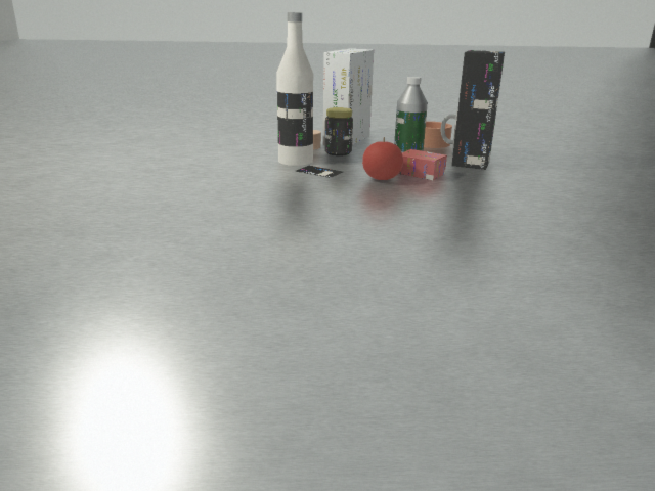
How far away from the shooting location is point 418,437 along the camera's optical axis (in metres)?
0.426

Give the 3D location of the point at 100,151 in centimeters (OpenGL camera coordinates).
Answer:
(-51.9, 21.4, -123.9)

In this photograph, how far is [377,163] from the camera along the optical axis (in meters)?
1.028

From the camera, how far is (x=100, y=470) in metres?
0.391

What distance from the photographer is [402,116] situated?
1199 millimetres

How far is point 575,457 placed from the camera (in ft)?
1.343

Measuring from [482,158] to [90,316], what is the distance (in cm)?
85.3

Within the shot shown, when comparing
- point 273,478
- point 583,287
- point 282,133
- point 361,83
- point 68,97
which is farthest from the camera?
point 68,97

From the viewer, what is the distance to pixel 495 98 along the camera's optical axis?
3.592 feet

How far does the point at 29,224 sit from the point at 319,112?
111.4 centimetres

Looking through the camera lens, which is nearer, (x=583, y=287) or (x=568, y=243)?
(x=583, y=287)

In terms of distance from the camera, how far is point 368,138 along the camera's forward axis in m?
1.415

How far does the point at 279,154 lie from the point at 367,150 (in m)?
0.221

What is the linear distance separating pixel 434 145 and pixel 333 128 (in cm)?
27.4

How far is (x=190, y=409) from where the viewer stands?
45.1 cm

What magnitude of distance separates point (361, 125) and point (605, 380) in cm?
99.0

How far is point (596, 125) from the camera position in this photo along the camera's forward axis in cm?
163.9

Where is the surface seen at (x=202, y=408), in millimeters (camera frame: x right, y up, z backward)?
(-105, -136, -452)

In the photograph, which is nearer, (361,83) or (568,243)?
(568,243)

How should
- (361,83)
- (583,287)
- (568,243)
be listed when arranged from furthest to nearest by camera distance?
(361,83) > (568,243) > (583,287)

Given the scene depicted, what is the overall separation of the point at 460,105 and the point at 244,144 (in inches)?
20.58

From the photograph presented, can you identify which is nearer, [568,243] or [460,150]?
[568,243]

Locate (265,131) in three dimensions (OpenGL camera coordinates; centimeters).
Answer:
(-16.9, 31.1, -147.5)
